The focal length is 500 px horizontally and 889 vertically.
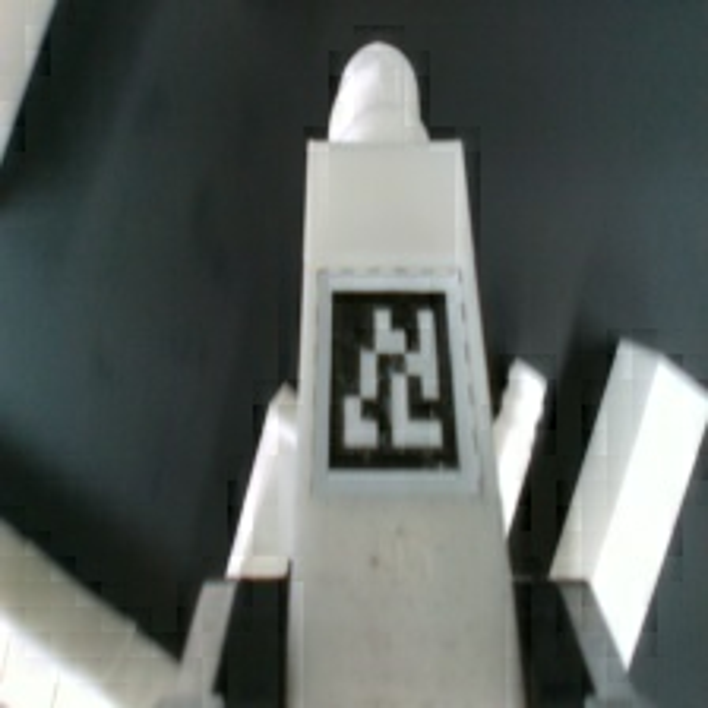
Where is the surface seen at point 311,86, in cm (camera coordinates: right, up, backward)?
(-1.9, 5.9, -20.2)

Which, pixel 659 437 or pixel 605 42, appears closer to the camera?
pixel 659 437

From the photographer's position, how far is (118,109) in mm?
204

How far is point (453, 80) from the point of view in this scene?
200 millimetres

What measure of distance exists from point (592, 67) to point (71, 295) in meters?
0.217

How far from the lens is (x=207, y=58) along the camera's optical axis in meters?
0.202

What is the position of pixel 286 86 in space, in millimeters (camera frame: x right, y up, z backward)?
(-29, 59, -202)

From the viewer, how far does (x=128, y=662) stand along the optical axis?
0.689 ft

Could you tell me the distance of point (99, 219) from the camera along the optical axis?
20.5 centimetres

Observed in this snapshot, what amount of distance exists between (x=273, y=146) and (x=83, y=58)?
0.080 meters

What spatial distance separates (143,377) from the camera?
20.7cm

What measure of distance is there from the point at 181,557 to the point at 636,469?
0.177 m

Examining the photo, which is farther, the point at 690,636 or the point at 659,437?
the point at 690,636

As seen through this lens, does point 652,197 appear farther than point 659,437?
Yes

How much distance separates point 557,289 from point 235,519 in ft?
0.467

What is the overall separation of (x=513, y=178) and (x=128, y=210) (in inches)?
6.17

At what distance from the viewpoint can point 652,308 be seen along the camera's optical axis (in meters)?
0.201

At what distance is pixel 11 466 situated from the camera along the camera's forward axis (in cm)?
20.9

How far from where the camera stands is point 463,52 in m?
0.200

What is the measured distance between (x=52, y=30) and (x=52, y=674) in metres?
0.145

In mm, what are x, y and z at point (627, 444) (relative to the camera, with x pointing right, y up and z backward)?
(96, -19, -180)
